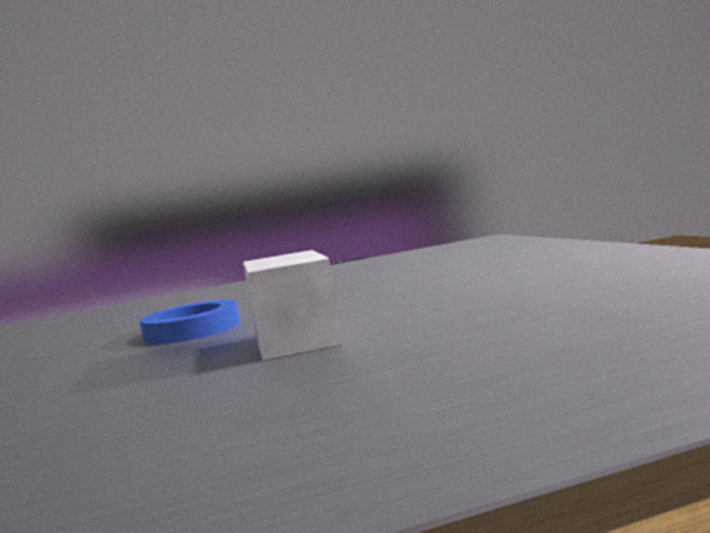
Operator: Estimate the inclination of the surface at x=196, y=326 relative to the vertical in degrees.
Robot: 0
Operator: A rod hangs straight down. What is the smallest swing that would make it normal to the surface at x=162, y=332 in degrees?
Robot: 90
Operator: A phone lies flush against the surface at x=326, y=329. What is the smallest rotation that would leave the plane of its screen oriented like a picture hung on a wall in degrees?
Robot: 0
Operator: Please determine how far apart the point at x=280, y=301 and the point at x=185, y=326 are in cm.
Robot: 18.5
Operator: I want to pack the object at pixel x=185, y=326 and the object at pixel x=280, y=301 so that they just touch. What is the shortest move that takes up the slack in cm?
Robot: 7.5
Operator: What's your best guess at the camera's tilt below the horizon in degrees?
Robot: 7
